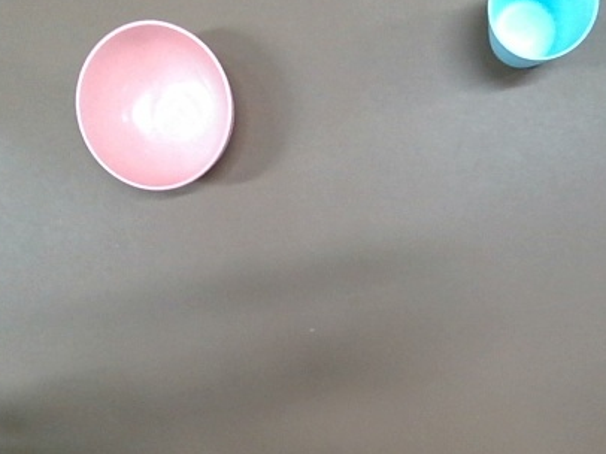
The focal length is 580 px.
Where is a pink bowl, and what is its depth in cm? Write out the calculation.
Location: (152, 99)
Endpoints: (95, 46), (213, 164)
Apparent size = sqrt((213 - 95)^2 + (164 - 46)^2) = 167 px
True size: about 13.6 cm
Depth = focal length * true size / apparent size = 580 * 13.6 / 167 = 47.2 cm
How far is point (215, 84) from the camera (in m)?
0.49
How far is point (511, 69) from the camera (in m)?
0.49
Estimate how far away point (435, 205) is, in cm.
51.7
